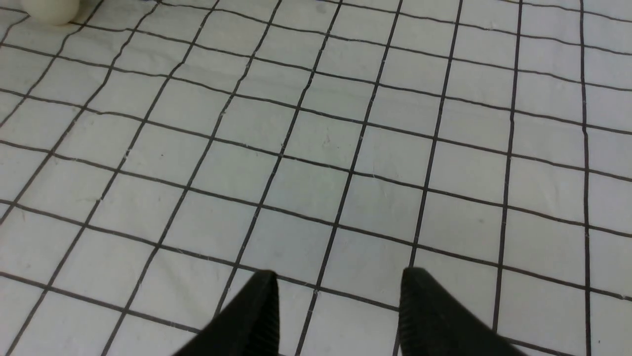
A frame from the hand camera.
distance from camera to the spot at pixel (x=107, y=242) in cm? It's 26.6 centimeters away.
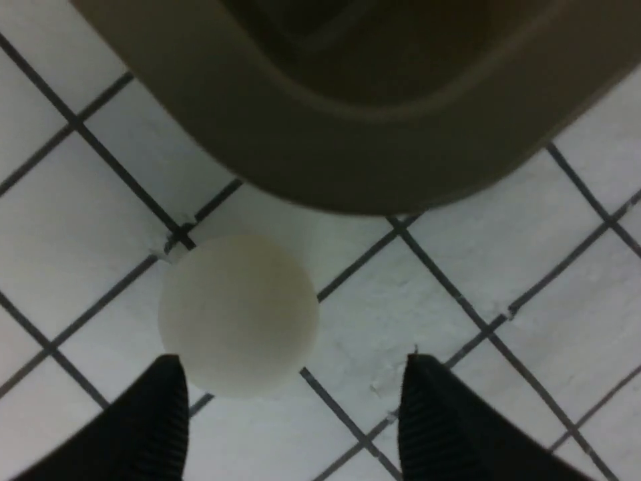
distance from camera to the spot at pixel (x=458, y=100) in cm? It's 8.3 centimeters away.
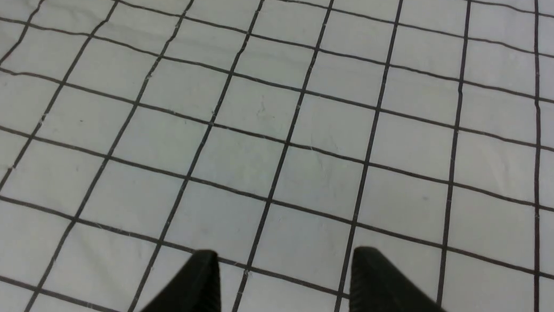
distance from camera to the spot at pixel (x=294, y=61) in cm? It's 32.7 centimeters away.
